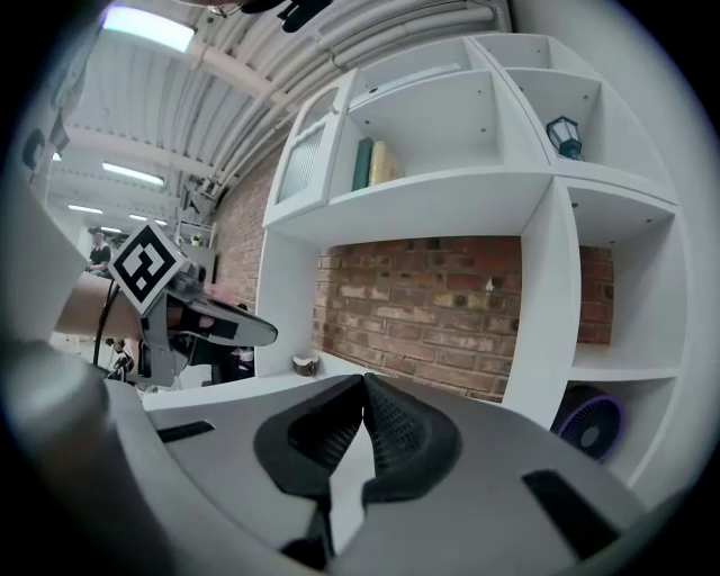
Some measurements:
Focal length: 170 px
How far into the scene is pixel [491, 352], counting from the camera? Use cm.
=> It's roughly 41.5 cm from the lens.
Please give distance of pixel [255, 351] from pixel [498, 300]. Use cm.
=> 80.0 cm
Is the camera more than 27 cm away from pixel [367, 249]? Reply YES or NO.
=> YES.
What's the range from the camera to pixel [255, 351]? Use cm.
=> Pixel [255, 351] sits about 51.8 cm away.
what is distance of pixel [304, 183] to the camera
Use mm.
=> I'd say 410 mm.
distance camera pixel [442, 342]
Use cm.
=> The camera is 49.7 cm from pixel [442, 342].
